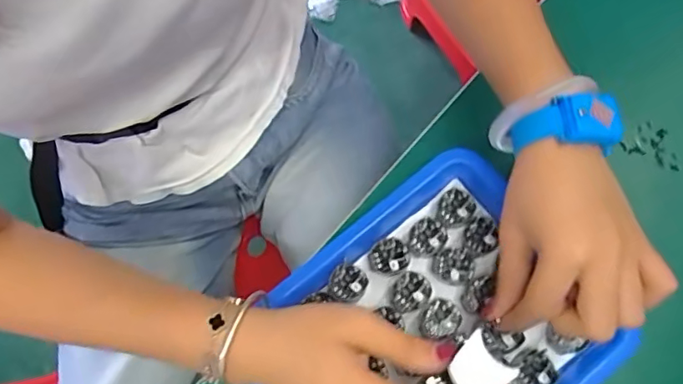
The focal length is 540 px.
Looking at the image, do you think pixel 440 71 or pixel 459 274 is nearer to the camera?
pixel 459 274

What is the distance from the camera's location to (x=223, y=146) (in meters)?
0.45

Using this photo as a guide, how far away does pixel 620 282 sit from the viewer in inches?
11.21

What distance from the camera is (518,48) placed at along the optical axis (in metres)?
0.34

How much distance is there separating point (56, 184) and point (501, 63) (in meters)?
0.39

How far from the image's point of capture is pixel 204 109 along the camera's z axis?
431 millimetres

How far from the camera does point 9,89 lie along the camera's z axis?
0.840 ft

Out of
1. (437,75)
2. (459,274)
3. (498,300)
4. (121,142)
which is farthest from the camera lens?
(437,75)

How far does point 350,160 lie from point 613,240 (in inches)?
10.40

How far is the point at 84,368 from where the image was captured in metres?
0.48

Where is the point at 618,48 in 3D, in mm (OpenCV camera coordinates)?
(318, -166, 619)

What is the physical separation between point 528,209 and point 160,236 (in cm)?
35.5

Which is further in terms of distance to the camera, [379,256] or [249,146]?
[249,146]

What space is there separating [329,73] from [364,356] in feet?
1.03

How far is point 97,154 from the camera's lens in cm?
43.9

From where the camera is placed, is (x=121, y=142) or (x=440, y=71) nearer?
(x=121, y=142)

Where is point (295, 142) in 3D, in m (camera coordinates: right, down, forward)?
(-0.042, -0.046, 0.498)

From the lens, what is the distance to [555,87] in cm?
32.6

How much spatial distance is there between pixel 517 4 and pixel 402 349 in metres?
0.22

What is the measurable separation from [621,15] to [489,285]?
0.42m

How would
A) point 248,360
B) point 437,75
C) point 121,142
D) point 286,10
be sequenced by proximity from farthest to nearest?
point 437,75
point 286,10
point 121,142
point 248,360

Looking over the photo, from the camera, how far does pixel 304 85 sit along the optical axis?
0.50 m

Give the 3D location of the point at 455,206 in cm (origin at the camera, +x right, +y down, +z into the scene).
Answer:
(8.1, 1.0, 38.4)
